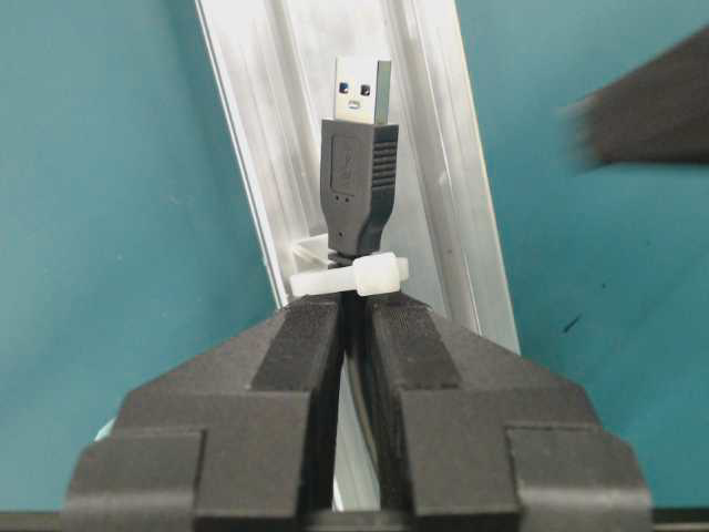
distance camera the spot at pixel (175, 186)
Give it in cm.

Maybe 19.2 cm.

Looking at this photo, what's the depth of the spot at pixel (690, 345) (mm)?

The camera is 238 mm from the spot at pixel (690, 345).

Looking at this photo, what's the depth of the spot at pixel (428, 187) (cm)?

Estimated at 19.1 cm.

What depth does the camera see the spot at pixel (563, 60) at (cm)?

About 20.8 cm from the camera.

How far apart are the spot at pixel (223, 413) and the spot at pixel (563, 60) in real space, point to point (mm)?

Somewhere around 170 mm.

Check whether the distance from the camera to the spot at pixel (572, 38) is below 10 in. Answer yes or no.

yes

